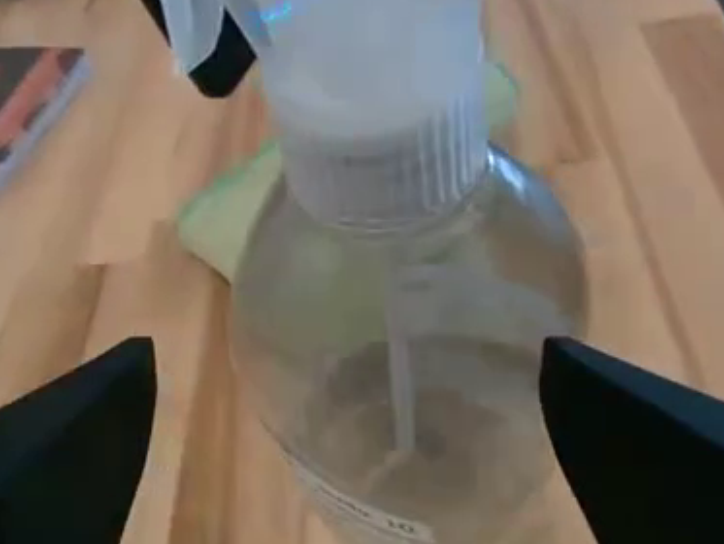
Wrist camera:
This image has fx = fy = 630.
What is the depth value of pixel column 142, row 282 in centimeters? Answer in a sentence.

From the look of it, pixel column 142, row 282 is 36.2 cm from the camera.

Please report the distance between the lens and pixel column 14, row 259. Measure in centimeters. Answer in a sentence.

The image puts pixel column 14, row 259 at a depth of 39.0 cm.

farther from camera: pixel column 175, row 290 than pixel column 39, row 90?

no

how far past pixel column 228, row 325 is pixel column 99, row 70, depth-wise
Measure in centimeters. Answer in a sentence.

Depth-wise, pixel column 99, row 70 exceeds pixel column 228, row 325 by 17.9 cm.

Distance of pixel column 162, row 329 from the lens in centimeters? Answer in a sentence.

Pixel column 162, row 329 is at a depth of 33.8 cm.

